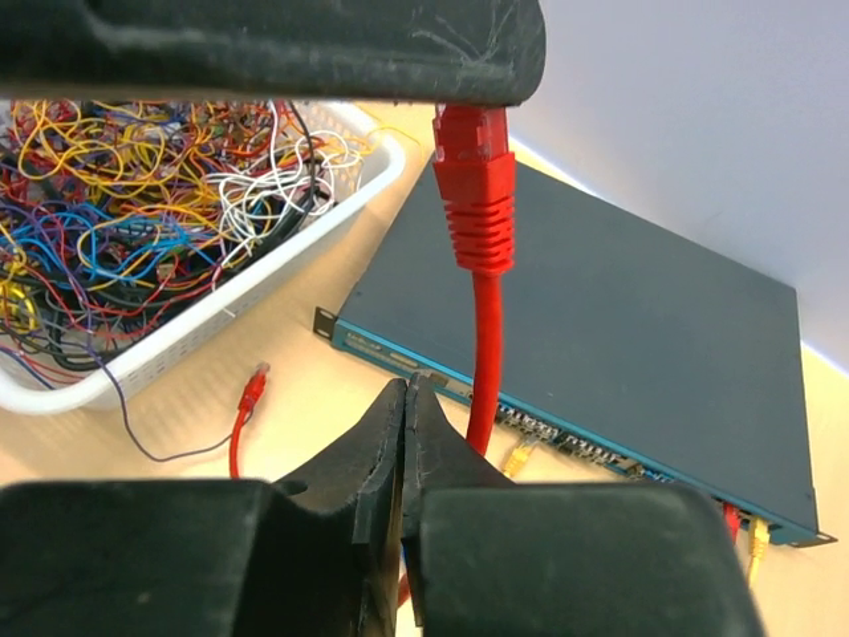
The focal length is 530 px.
In the left-right direction, the white basket at <183, 332> is displaced from the claw by 14.6 cm to the left.
In the left-right direction, the yellow plug at <756, 556> is displaced from the claw by 2.5 cm to the right.
Looking down the gripper's axis, the fingertips are behind the white basket at <183, 332> by 12.4 cm.
